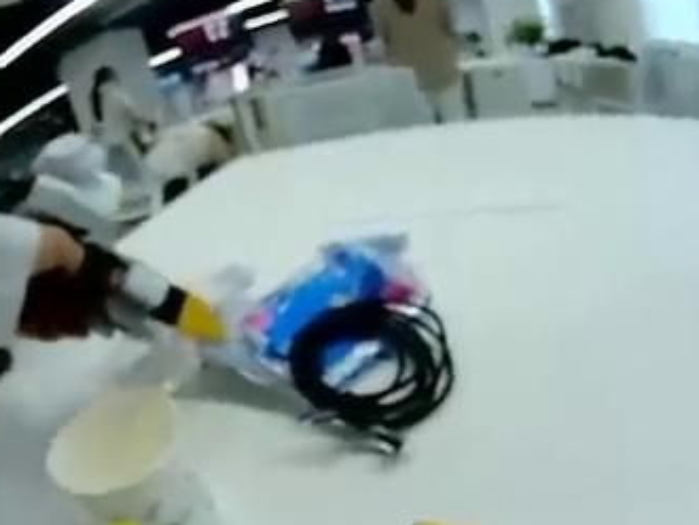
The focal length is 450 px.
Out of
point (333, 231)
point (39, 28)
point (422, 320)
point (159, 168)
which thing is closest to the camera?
point (422, 320)

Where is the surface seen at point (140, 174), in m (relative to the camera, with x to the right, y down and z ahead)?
(-1.262, -0.581, 2.541)

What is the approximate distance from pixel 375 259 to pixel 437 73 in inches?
101.00

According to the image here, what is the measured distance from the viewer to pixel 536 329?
31.8 centimetres

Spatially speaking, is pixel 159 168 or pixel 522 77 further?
pixel 522 77

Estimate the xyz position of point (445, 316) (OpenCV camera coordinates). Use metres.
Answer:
(0.078, 0.041, 0.355)

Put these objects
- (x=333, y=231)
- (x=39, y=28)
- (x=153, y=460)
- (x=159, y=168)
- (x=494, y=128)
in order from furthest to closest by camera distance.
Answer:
(x=39, y=28), (x=159, y=168), (x=494, y=128), (x=333, y=231), (x=153, y=460)

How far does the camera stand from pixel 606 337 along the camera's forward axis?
0.291 metres

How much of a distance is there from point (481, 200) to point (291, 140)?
813 millimetres

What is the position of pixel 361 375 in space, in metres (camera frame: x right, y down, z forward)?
(0.009, 0.078, 0.306)

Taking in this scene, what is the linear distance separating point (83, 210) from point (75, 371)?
0.207 metres

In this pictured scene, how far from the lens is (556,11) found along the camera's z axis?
4662mm

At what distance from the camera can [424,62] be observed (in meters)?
2.543

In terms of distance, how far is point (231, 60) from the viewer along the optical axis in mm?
3482

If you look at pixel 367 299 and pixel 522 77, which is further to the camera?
pixel 522 77

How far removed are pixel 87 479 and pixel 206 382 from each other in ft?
0.585

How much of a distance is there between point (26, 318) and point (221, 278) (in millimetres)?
174

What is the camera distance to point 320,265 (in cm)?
45.7

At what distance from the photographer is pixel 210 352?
12.70 inches

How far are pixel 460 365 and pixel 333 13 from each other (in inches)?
134.78

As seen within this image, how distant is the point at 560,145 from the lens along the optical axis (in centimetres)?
74.9

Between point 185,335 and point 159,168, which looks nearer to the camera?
point 185,335

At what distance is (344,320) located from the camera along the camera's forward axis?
0.326 meters
